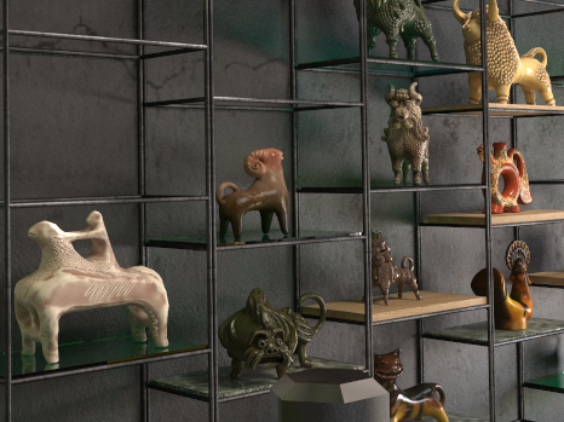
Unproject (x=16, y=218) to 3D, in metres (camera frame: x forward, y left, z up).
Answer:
(2.37, 0.58, -0.01)

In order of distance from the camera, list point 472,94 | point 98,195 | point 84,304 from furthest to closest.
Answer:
point 472,94, point 98,195, point 84,304

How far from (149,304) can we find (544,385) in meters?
1.70

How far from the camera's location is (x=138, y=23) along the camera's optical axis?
256cm

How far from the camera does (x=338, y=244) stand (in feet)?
9.96

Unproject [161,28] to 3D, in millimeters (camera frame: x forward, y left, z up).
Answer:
(2615, 297, 451)

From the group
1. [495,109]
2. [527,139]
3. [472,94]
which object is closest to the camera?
[495,109]

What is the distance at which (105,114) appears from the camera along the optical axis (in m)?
2.52

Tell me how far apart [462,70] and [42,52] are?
127 centimetres

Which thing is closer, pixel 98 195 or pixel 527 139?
pixel 98 195

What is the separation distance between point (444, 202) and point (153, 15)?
120 centimetres

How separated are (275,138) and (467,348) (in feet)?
3.39

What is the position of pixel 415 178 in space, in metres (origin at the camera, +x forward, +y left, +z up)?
(2.91, -0.36, 0.09)

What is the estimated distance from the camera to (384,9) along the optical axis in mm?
2857

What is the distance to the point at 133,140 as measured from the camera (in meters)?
2.57

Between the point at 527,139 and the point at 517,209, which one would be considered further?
the point at 527,139

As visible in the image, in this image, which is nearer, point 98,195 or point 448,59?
point 98,195

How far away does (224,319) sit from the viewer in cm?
277

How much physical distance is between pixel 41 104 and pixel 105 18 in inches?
10.6

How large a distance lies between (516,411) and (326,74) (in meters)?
1.37

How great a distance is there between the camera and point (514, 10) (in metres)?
3.58

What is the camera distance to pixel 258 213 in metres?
2.84

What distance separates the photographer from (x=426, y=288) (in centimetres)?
329
